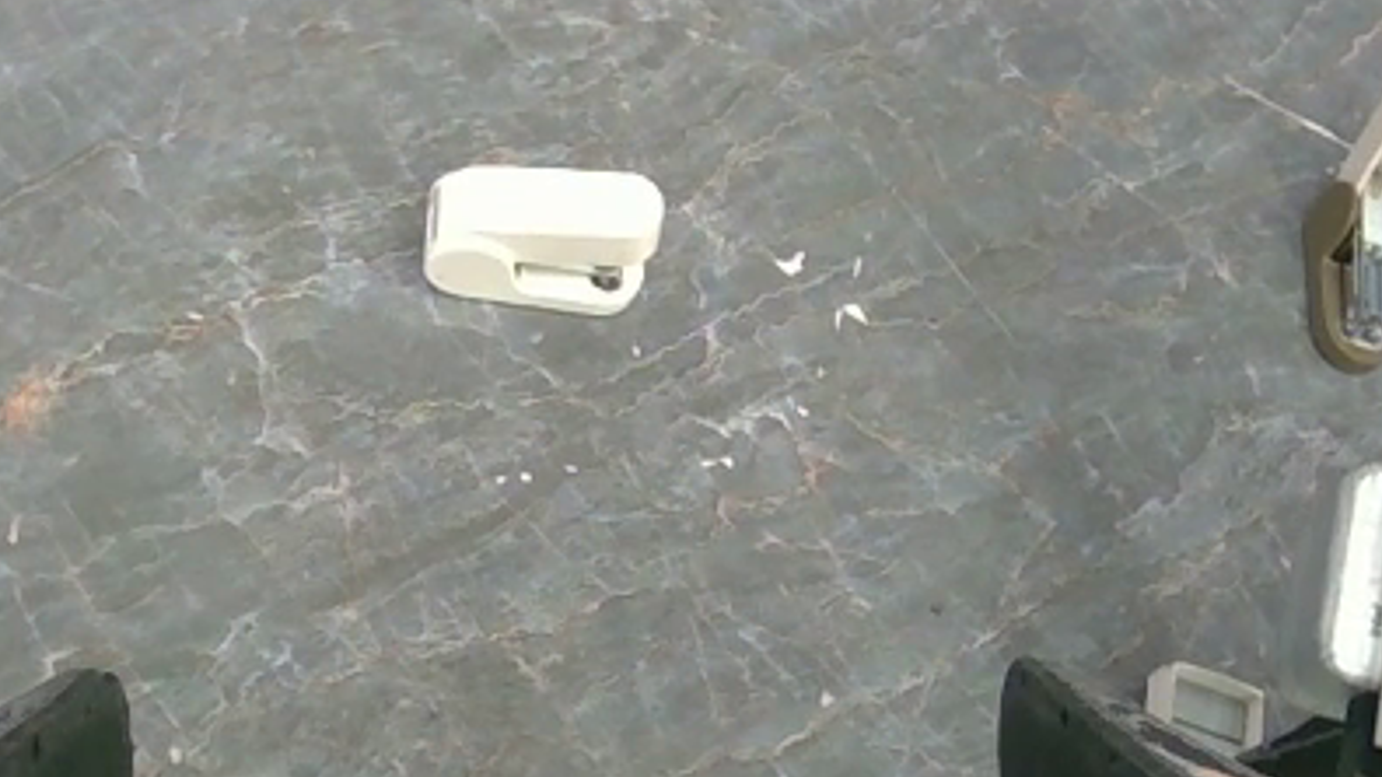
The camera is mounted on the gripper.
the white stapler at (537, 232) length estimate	6 cm
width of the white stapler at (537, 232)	4 cm
